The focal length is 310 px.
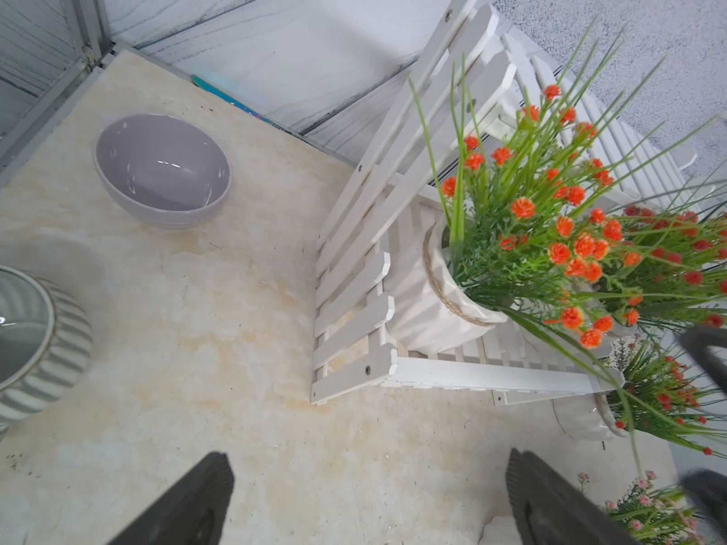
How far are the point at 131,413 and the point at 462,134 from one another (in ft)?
1.080

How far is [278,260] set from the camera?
38.5 cm

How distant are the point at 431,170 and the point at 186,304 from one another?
0.890 feet

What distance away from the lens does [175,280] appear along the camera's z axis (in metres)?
0.319

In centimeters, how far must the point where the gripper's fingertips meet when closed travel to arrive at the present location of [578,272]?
12.8

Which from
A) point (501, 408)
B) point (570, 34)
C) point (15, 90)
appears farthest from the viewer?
point (501, 408)

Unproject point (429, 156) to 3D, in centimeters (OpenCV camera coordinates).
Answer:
(4.4, -7.2, 20.7)

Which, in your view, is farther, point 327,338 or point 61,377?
point 327,338

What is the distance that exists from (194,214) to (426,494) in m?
0.382

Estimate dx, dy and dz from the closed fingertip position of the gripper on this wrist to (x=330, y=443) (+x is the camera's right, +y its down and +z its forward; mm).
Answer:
(-35, 118, 229)

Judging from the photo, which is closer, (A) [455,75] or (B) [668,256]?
(A) [455,75]

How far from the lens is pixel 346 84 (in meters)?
0.433

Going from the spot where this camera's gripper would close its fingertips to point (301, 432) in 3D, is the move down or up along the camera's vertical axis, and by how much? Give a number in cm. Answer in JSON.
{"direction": "down", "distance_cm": 10.3}

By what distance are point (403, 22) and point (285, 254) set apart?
29.6cm

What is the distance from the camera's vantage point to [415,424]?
37.6cm

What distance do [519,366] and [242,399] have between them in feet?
0.932

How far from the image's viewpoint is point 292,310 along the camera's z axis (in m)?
0.365

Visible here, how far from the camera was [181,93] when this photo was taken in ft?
1.372

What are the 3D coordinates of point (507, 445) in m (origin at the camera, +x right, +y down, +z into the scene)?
(0.206, 0.232, 0.429)

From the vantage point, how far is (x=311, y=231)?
1.402 ft

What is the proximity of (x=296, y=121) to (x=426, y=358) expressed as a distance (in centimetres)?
39.4

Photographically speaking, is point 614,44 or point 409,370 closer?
point 409,370

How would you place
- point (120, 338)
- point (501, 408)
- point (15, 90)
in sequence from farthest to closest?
point (501, 408), point (15, 90), point (120, 338)

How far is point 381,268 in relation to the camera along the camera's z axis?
9.57 inches

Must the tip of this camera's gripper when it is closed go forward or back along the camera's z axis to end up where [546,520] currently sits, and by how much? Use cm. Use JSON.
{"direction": "back", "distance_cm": 2.1}

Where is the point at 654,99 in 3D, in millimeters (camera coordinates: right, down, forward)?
(391, -217, 423)

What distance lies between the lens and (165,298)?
0.308 meters
